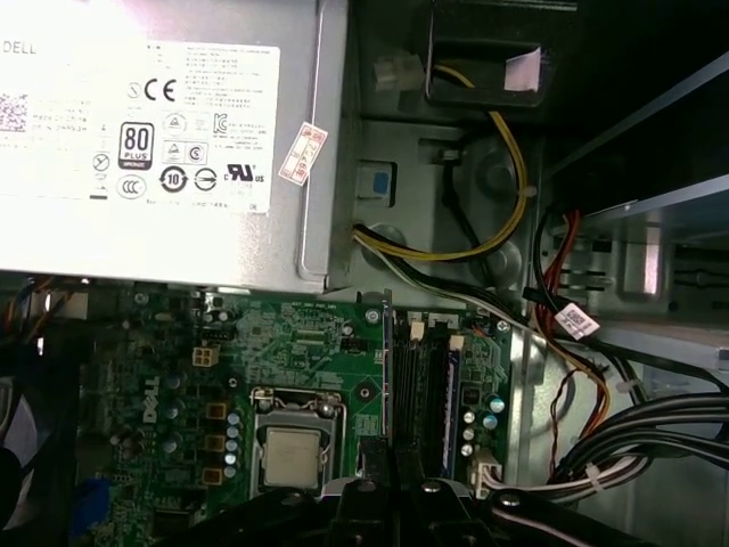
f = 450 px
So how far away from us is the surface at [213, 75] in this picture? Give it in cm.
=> 11.4 cm
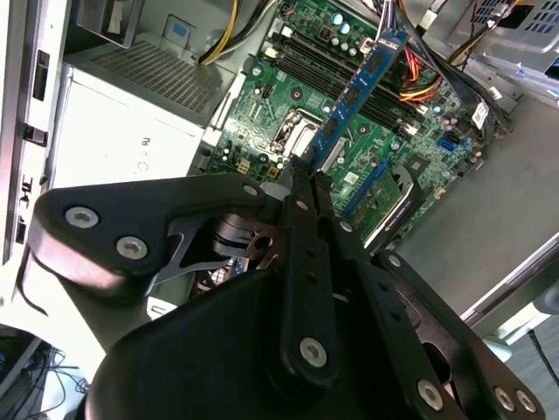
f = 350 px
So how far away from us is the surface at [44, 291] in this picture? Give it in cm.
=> 7.2 cm
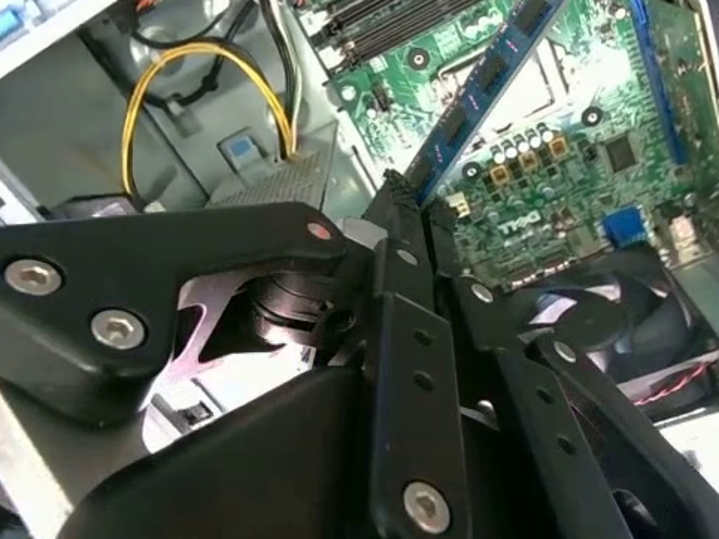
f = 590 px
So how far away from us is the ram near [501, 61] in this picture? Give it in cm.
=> 15.4 cm
